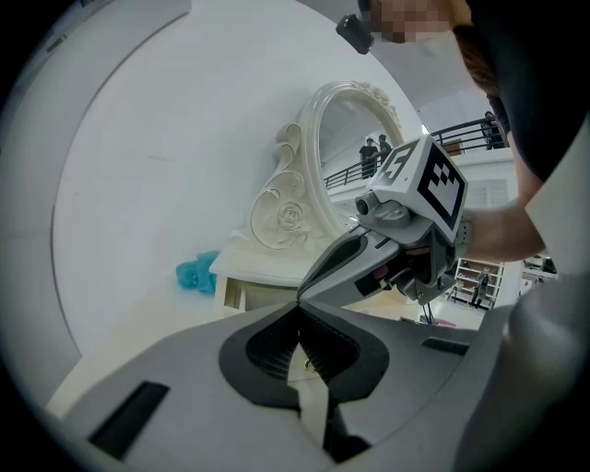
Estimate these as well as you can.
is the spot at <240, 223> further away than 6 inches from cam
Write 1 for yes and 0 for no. 1
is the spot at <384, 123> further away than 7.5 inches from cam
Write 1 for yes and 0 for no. 1
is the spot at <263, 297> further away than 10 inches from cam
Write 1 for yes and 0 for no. 0
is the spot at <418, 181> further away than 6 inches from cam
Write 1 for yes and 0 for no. 0
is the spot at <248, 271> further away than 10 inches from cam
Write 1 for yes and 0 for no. 0
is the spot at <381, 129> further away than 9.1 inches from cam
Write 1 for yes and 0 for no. 1
